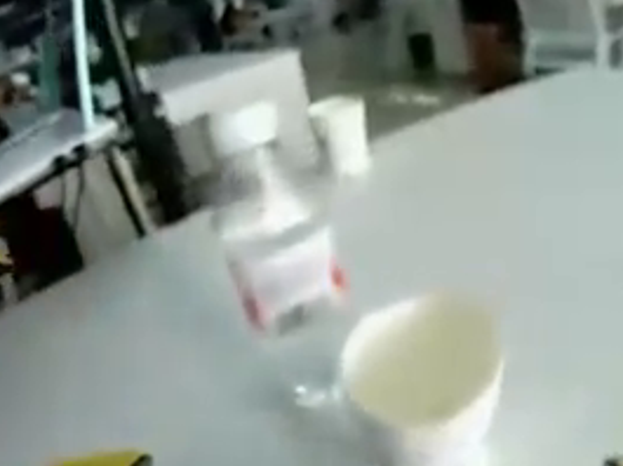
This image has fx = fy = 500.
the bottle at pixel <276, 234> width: 5.2 cm
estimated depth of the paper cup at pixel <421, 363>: 19.4 cm
